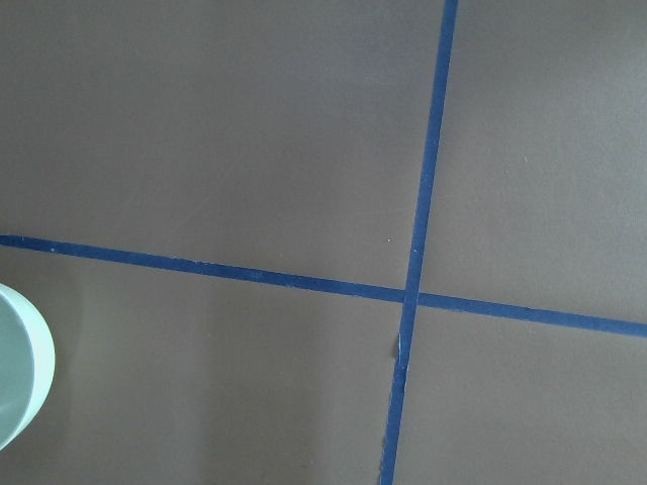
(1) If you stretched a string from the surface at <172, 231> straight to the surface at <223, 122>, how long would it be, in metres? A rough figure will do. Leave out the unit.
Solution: 0.10
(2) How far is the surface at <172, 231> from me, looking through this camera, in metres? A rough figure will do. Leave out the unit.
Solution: 0.37
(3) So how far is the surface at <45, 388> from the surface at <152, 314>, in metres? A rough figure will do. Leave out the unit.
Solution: 0.09
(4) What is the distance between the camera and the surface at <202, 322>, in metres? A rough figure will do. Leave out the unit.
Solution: 0.37
